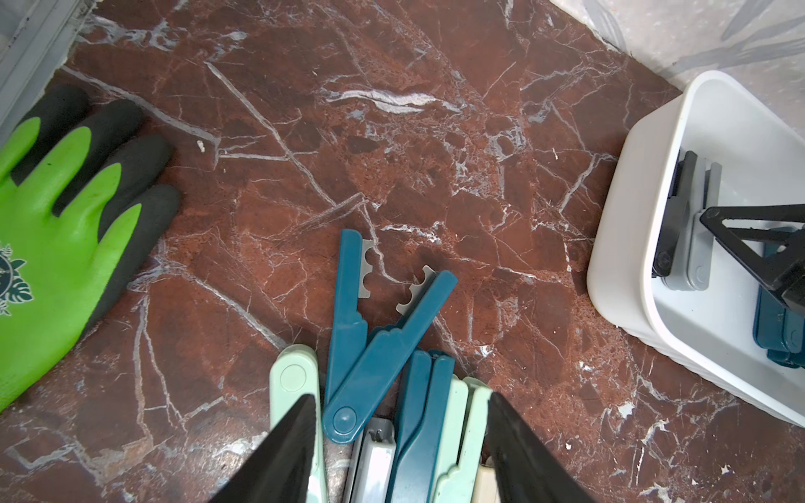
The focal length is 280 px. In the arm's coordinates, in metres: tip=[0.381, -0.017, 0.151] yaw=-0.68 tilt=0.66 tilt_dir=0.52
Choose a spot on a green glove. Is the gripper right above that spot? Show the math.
Green glove: pixel (82, 222)
Where the gripper would land: (358, 346)
Error right in the image ≈ -0.170 m
Error up in the image ≈ 0.077 m
Image right, in the arm's axes = (cos(yaw), sin(yaw)) = (cos(-0.68), sin(-0.68)) = (0.778, -0.629)
Image up, in the arm's axes = (-sin(yaw), cos(yaw)) = (0.629, 0.778)
Move = error right × image right + error up × image up = -0.170 × (0.778, -0.629) + 0.077 × (0.629, 0.778) = (-0.084, 0.167) m
Goal = tip + move = (0.381, -0.017) + (-0.084, 0.167) = (0.297, 0.150) m
Distance to move = √((-0.084)² + 0.167²) = 0.187 m
Lined up (within 0.02 m)? 0.187 ≥ 0.02, so no
